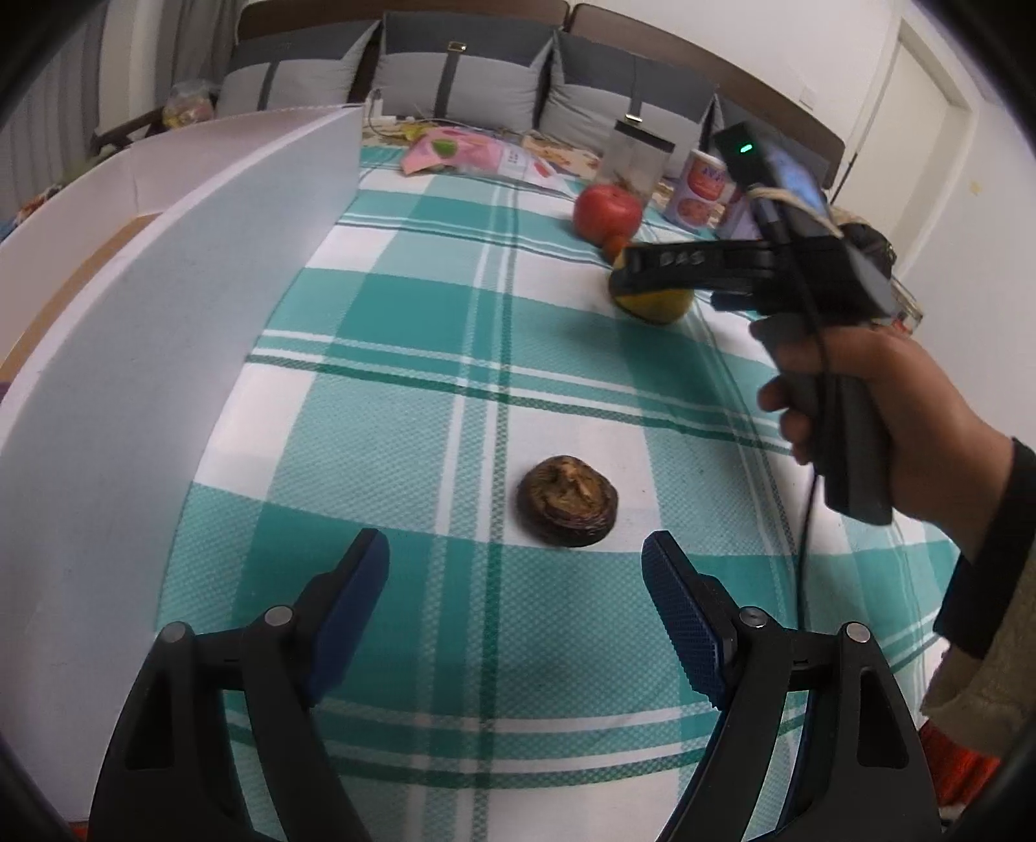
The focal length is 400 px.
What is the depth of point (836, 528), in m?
0.202
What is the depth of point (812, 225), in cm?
12.9
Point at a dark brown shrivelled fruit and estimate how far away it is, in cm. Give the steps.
Position in the image: (568, 500)
Edge pixels: (525, 474), (608, 532)
Size in the image = √((608 - 525)² + (532 - 474)²) = 101 px
True size ≈ 4.1 cm
Depth = focal length × true size / size in the image = 400 × 4.1 / 101 = 16.2 cm
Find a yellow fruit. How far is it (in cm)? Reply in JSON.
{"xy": [654, 307], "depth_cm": 26.7}
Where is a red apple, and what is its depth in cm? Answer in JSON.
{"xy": [607, 211], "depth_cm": 32.3}
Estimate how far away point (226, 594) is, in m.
0.115
